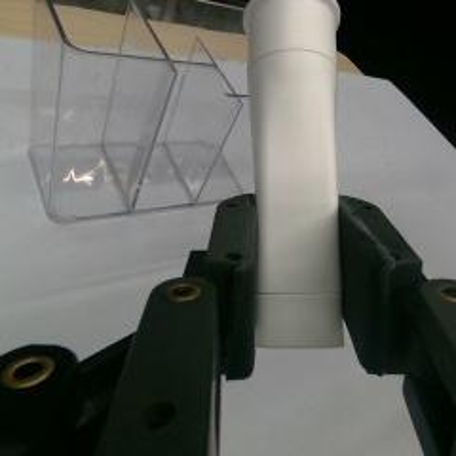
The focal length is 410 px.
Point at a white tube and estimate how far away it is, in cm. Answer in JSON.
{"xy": [289, 25], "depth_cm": 9.3}
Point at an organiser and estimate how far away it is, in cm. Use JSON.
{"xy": [135, 107], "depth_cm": 17.8}
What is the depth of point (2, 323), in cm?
17.5
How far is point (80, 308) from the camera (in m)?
0.193
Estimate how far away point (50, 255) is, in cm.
20.3
